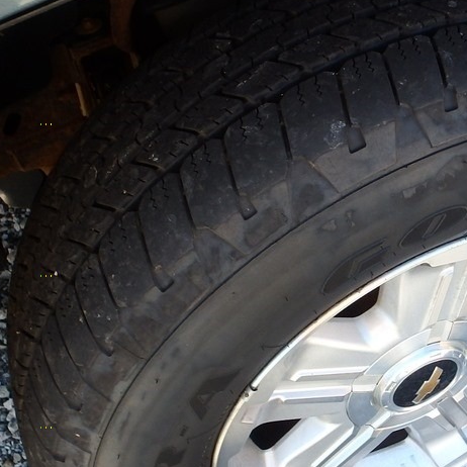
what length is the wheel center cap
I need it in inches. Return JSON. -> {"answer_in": 3.2}
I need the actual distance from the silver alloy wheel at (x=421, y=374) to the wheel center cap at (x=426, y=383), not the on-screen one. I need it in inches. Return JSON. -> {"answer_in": 0.9}
